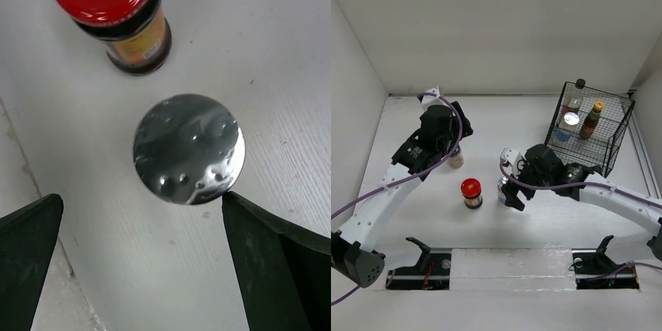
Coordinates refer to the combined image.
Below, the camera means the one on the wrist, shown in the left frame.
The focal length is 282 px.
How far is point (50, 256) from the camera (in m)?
0.131
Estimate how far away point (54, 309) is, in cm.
31.3
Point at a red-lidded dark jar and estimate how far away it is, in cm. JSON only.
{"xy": [118, 18], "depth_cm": 16.0}
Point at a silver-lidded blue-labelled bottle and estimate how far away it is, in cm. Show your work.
Location: (189, 148)
Opposite edges: (133, 149), (245, 149)
Size in the image = 245 − 133 = 112 px
True size ≈ 5.7 cm
Depth = focal length × true size / size in the image = 282 × 5.7 / 112 = 14.4 cm
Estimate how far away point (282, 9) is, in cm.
26.8
